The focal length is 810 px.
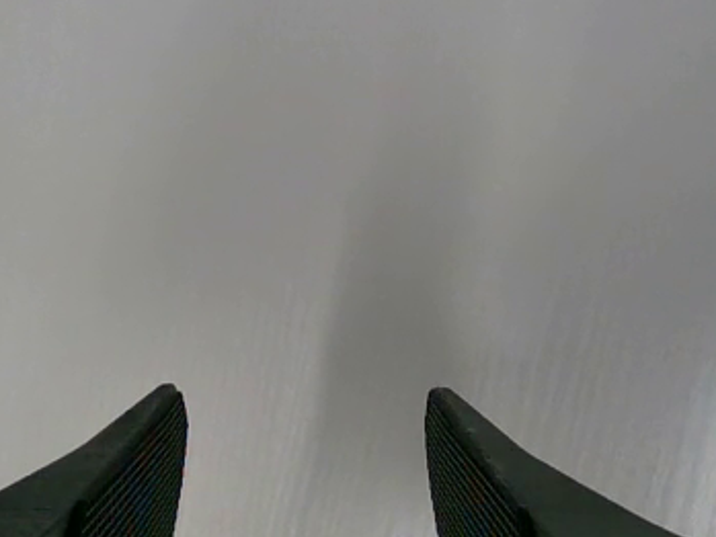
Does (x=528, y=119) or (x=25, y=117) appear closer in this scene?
(x=528, y=119)

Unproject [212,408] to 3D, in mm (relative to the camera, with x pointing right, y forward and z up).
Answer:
(-46, 250, -44)

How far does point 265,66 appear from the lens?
25.2 centimetres

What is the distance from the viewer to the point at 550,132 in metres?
0.232

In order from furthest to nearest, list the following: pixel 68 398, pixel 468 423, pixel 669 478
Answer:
pixel 68 398 → pixel 669 478 → pixel 468 423

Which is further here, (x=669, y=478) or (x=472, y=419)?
(x=669, y=478)

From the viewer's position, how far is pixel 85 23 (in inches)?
10.54

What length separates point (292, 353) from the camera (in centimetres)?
24.5

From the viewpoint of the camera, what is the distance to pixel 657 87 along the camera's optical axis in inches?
8.94

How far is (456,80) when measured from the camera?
0.784 ft

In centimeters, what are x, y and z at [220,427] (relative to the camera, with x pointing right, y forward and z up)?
(-4.3, 24.9, -5.0)

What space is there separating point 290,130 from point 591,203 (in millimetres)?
92

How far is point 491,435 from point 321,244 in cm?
13.1

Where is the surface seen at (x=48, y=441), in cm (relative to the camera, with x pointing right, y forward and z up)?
(-10.4, 26.2, -5.8)

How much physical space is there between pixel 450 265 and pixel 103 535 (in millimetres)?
159

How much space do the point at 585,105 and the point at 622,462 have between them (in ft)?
0.327

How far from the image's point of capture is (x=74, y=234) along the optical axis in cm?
26.4

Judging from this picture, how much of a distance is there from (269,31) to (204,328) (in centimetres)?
9.5

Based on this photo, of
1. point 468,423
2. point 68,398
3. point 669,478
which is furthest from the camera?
point 68,398

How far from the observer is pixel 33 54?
0.271 metres

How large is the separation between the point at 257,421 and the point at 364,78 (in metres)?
0.109

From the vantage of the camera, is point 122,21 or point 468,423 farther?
point 122,21

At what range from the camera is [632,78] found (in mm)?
229
